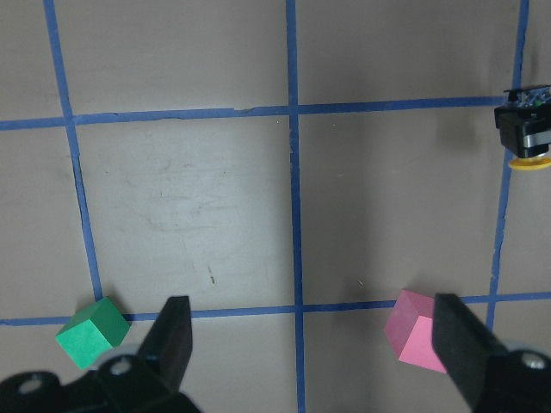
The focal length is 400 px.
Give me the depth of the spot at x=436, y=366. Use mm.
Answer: 446mm.
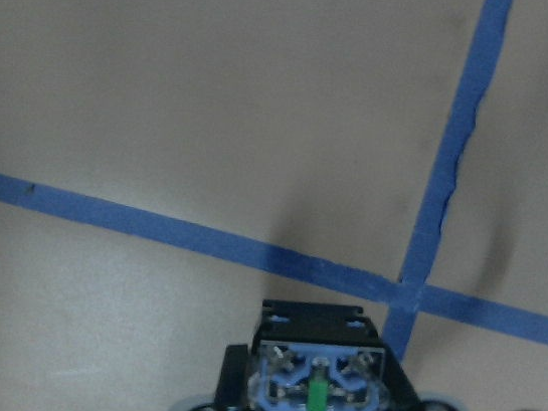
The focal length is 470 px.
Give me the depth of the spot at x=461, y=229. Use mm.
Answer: 160mm.
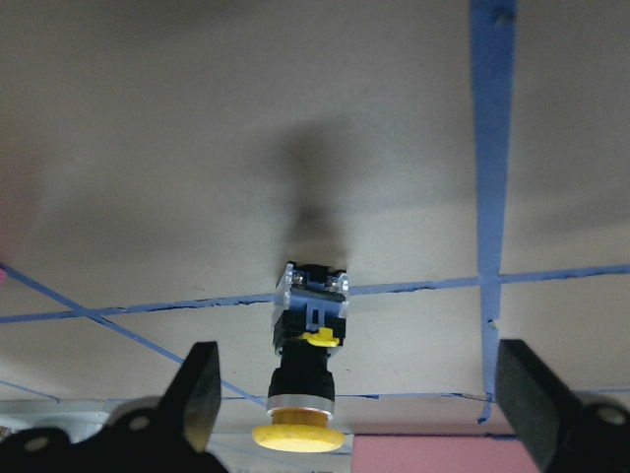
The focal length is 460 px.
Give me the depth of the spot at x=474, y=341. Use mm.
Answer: 296mm.
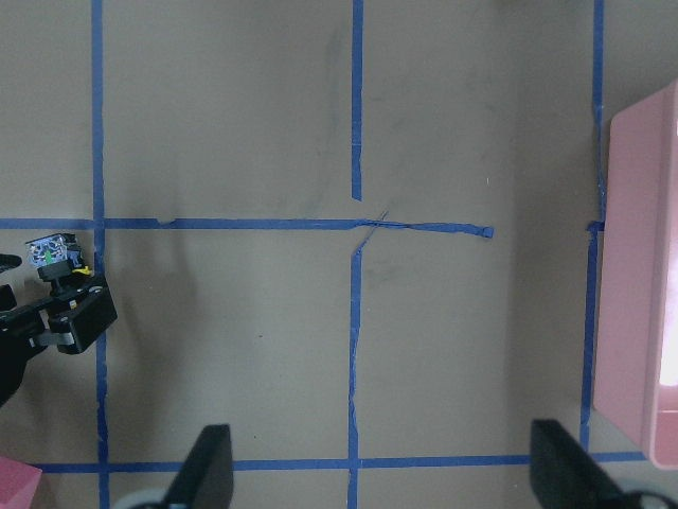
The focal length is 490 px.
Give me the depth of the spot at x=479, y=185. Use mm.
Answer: 482mm.
